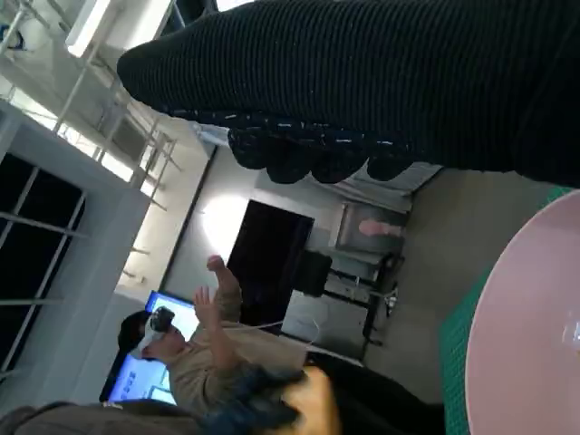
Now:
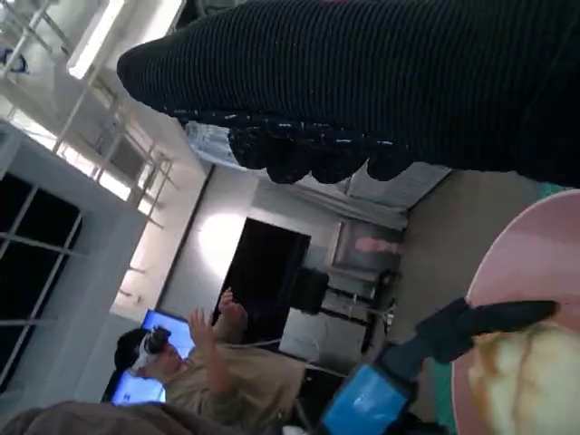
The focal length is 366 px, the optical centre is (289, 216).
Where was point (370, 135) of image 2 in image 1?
on the gripper
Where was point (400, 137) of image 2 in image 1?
on the gripper
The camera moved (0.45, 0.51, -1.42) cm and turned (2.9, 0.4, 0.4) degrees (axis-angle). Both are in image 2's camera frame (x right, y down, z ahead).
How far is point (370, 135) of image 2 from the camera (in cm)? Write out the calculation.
Same point in image 1: it moves with the camera, so can't triangulate
Estimated depth: about 10.5 cm
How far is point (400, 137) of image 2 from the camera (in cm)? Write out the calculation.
Same point in image 1: it moves with the camera, so can't triangulate
Estimated depth: about 10.1 cm
